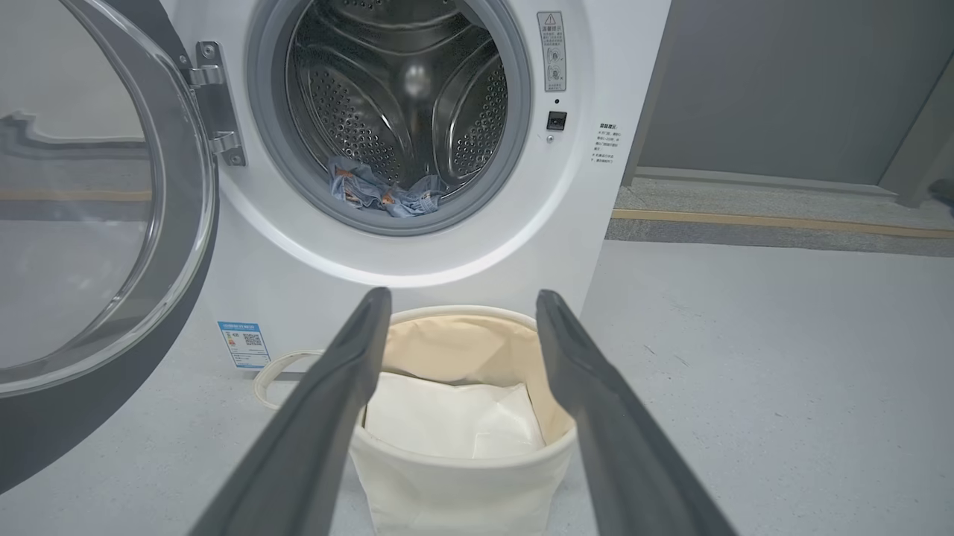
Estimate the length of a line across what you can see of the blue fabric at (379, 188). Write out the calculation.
Physical span ≈ 16.5 cm
Opposite edges: (331, 179), (439, 200)
Span in pixels = √((439 − 331)² + (200 − 179)²) = 110 px
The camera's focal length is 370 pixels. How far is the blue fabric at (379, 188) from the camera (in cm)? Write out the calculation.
Distance = focal length × physical span / span in pixels = 370 × 16.5 / 110 = 55.5 cm
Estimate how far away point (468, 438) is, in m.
0.555
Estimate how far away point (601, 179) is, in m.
0.491
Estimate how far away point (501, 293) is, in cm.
59.2
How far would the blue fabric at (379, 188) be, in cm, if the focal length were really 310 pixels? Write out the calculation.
Distance = focal length × physical span / span in pixels = 310 × 16.5 / 110 = 46.5 cm
